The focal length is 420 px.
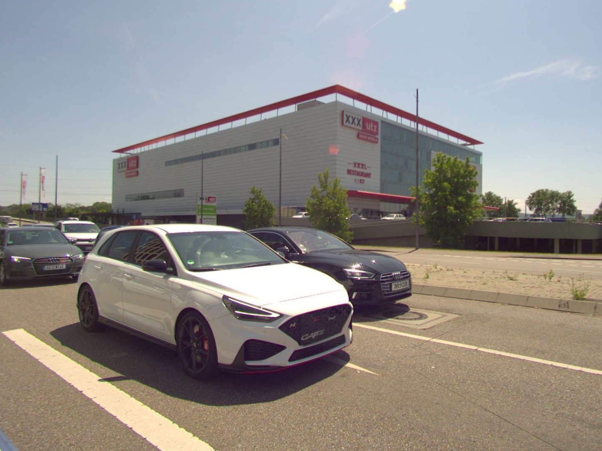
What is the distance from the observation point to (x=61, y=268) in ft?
34.1

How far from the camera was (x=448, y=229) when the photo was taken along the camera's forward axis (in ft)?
109

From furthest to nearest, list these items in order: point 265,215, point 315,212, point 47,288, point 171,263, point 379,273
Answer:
point 265,215 > point 315,212 > point 47,288 > point 379,273 > point 171,263

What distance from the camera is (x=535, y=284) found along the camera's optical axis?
890 centimetres

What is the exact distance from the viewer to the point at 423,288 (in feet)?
28.0

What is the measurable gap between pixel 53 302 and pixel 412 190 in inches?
1194

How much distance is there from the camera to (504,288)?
802cm

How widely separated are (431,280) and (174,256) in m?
6.40

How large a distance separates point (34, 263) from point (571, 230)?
36375 mm

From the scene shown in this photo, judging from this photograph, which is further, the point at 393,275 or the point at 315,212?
the point at 315,212

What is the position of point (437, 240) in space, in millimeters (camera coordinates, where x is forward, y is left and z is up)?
(34827, -11556, -1190)

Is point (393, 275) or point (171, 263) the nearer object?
point (171, 263)

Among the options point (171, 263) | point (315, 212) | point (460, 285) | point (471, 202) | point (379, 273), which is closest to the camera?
point (171, 263)

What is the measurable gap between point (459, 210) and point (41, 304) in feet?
103

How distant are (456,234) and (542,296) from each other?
89.0 feet

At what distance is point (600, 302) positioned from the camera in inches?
259

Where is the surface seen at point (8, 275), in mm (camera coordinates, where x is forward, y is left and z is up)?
(9933, 6770, -1118)

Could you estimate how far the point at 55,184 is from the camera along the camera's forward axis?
6220cm

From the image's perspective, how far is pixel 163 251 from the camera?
463 centimetres

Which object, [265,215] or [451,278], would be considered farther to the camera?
[265,215]

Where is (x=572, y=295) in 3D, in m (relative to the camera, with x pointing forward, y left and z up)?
(7.21, -4.78, -1.20)

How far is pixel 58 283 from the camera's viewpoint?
415 inches

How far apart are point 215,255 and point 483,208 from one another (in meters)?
30.7
